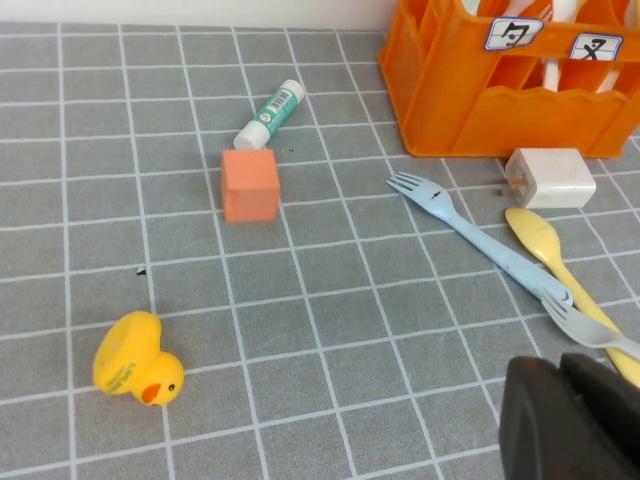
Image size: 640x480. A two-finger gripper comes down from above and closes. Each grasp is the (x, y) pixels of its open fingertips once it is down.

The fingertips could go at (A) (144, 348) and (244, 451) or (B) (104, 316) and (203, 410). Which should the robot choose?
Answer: B

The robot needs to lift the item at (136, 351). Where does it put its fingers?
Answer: [[73, 381], [197, 356]]

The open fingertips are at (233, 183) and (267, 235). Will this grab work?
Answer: No

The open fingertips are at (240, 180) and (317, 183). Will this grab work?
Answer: No

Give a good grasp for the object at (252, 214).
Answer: [[207, 196], [287, 194]]

